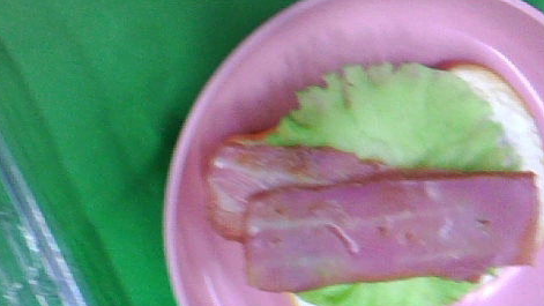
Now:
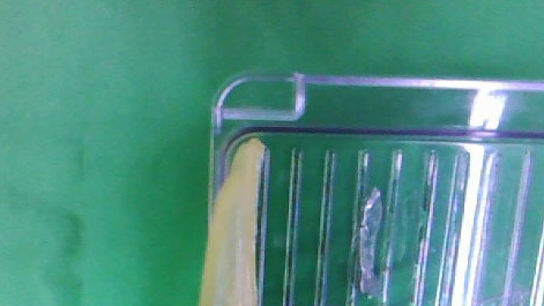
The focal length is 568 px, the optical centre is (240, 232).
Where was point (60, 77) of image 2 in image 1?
out of view
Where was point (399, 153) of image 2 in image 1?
out of view
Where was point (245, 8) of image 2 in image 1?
out of view
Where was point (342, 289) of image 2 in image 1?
out of view
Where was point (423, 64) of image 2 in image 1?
out of view
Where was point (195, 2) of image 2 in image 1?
out of view
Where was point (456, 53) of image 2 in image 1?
out of view
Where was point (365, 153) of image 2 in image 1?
out of view
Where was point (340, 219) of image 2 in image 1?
out of view
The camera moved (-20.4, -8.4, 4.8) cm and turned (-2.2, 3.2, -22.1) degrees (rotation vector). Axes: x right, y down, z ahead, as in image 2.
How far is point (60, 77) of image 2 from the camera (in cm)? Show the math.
Same point in image 1: out of view, so can't triangulate
Estimated depth ≈ 17.6 cm
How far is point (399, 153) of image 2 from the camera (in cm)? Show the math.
Same point in image 1: out of view, so can't triangulate
Estimated depth ≈ 18.8 cm
